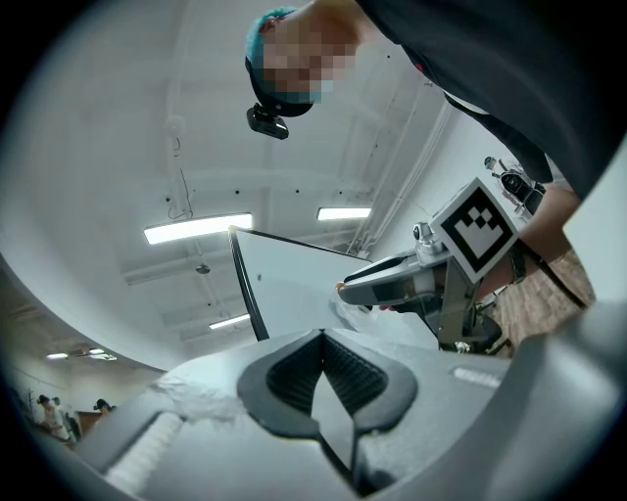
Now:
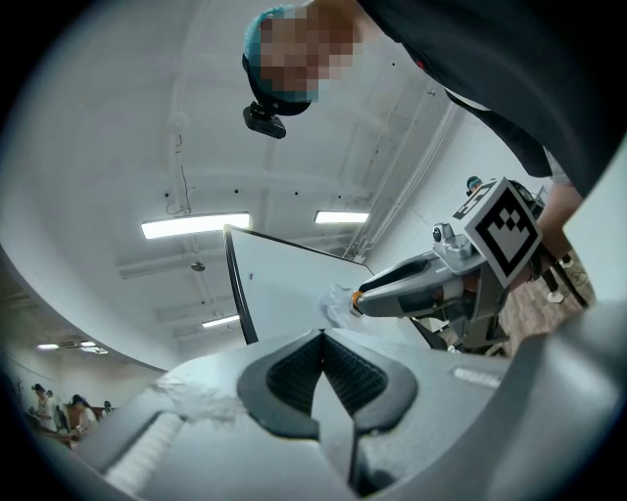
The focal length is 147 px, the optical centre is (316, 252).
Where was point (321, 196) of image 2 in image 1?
[322, 193]
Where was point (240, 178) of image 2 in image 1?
[241, 179]
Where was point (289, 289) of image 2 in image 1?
[297, 287]
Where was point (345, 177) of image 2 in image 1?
[345, 173]
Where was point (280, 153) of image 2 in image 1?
[280, 151]
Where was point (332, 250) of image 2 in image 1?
[336, 246]
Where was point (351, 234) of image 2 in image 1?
[354, 230]
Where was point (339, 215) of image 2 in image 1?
[341, 211]
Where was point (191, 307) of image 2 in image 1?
[198, 310]
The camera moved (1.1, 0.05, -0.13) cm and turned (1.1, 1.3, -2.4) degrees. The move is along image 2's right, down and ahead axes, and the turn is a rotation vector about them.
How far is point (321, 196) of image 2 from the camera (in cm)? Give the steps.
In image 1: (322, 193)
Lens distortion: small
With the camera's turn undone = (322, 193) rotated by (-1.1, -1.3, 2.4) degrees = (321, 197)
Disparity in y = 197 - 196 = 1 px, too small to triangulate
Depth ~ 308.2 cm
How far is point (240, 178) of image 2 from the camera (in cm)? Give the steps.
In image 1: (241, 179)
Lens distortion: too large to triangulate
Depth ~ 205.5 cm
